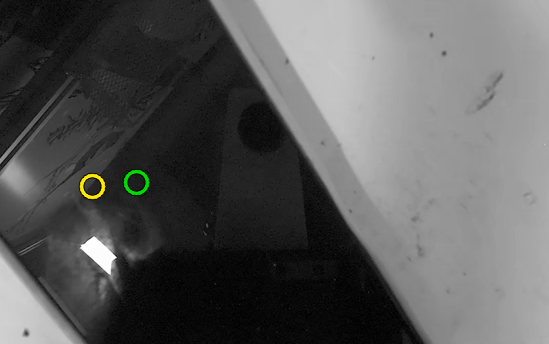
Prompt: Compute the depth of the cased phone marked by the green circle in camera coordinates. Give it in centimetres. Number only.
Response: 8.6

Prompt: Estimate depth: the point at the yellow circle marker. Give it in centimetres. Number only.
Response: 8.5

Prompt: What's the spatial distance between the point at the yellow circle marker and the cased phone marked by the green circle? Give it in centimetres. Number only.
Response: 1.1

